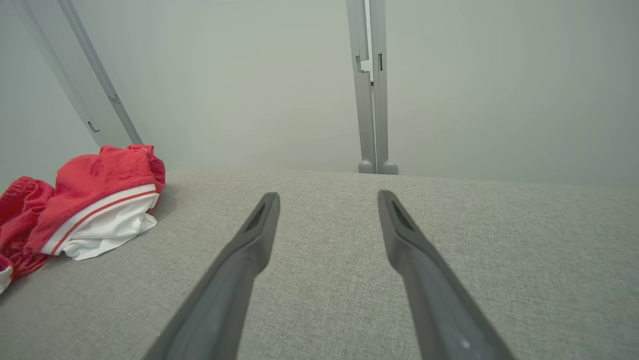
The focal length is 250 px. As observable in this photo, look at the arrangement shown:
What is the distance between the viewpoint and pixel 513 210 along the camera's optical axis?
254 mm

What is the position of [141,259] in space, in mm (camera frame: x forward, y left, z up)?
(277, 203, -92)

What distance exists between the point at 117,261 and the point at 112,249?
3.6 centimetres

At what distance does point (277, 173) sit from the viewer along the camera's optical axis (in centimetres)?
42.5

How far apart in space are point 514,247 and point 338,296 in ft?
0.522

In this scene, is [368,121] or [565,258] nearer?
[565,258]

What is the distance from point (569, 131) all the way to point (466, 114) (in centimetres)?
19.3

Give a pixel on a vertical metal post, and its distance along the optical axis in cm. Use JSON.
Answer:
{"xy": [380, 100], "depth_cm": 58.8}

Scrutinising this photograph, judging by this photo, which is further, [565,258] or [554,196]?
[554,196]

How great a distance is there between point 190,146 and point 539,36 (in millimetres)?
1051

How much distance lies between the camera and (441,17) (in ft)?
1.518

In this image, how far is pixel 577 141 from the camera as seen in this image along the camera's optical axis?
468mm

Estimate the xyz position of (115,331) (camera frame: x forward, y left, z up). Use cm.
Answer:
(20.5, 17.6, -13.2)

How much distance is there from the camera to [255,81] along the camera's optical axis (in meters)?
0.696

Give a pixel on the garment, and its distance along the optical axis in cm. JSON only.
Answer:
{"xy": [95, 205], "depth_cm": 30.2}

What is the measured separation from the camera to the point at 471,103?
0.514 metres

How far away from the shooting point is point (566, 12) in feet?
1.267

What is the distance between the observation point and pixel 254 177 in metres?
0.422

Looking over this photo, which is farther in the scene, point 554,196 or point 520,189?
point 520,189
